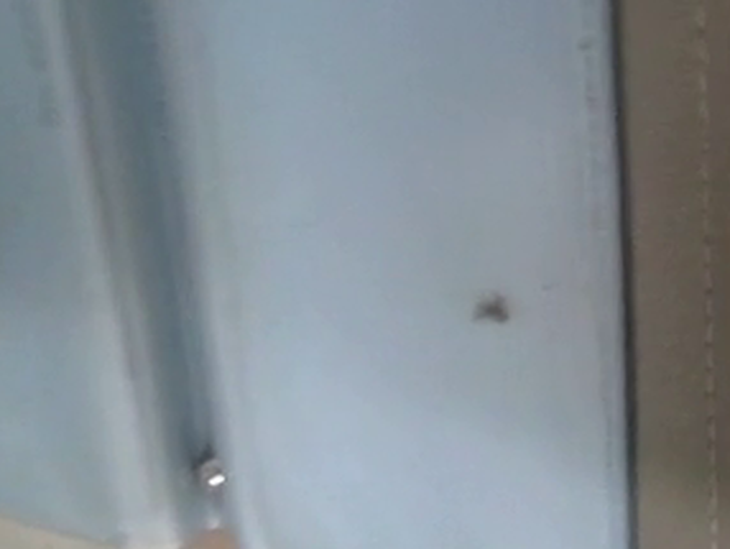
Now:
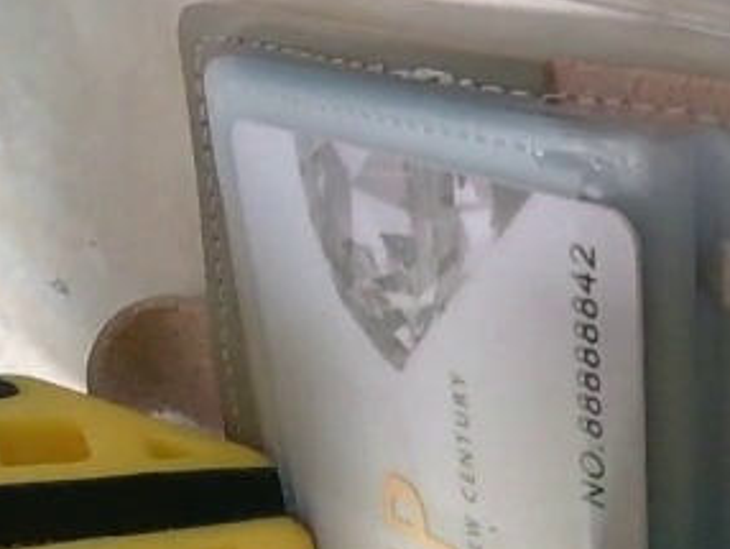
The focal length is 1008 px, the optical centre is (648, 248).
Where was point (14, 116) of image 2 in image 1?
out of view
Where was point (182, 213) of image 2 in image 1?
out of view
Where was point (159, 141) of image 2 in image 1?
out of view
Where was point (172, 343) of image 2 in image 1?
out of view
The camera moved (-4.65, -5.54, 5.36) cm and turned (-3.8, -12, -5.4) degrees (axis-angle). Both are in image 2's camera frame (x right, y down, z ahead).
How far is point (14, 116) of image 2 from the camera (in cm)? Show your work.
Same point in image 1: out of view, so can't triangulate
Depth by eye ≈ 16.1 cm
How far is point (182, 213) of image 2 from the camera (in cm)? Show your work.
Same point in image 1: out of view, so can't triangulate
Depth by eye ≈ 13.8 cm
